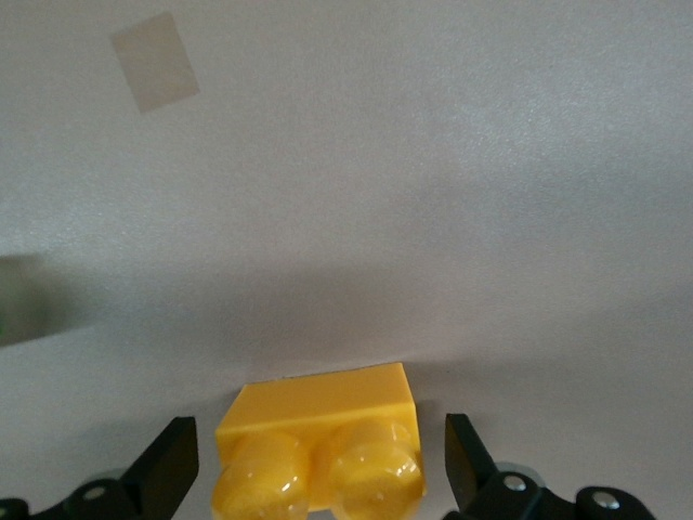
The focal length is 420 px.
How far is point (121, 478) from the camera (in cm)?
11.5
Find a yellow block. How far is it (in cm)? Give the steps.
Position in the image: (314, 443)
Edge pixels: (217, 441), (419, 441)
Apparent size = 419 − 217 = 202 px
Physical size ≈ 6.2 cm
Depth = focal length × physical size ÷ apparent size = 420 × 6.2 ÷ 202 = 12.9 cm
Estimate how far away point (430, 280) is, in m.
0.159
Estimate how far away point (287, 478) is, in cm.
11.4
